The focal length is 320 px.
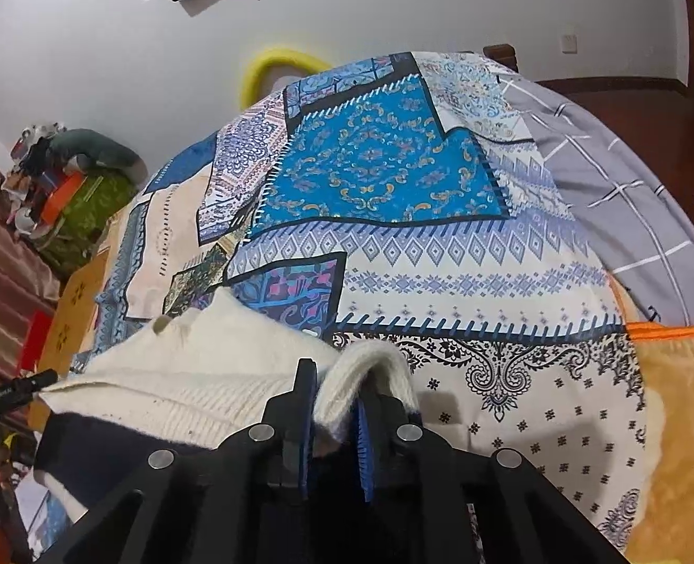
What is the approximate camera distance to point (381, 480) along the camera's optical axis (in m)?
0.064

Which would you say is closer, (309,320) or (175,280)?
(309,320)

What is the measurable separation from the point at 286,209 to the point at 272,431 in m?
0.261

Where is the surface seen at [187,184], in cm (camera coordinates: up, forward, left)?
(18.9, 55.0, 30.2)

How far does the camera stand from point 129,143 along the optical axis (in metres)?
1.265

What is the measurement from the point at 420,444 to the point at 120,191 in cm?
183.1

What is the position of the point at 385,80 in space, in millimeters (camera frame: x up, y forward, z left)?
(292, 403, -58)

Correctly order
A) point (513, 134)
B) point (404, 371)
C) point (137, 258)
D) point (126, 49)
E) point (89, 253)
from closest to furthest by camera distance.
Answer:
point (404, 371) → point (513, 134) → point (137, 258) → point (126, 49) → point (89, 253)

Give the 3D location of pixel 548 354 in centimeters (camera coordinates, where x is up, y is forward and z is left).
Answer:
(-4.8, 18.7, -13.8)

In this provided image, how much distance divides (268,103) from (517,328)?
0.533m

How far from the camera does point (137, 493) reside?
0.049m

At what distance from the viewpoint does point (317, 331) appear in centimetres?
20.8

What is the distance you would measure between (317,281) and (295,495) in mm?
185

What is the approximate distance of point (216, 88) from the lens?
112.0 centimetres

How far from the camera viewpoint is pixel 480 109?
347 millimetres

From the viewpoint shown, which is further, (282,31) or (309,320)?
(282,31)

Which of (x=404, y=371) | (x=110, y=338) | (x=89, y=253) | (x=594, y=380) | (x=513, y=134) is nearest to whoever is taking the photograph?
(x=404, y=371)

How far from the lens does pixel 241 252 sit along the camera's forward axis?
0.301 metres

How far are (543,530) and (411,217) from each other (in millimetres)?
262

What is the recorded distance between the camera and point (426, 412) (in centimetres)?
17.6

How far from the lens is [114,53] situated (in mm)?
860

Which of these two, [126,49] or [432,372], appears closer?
[432,372]

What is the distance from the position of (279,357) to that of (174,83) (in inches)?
56.78
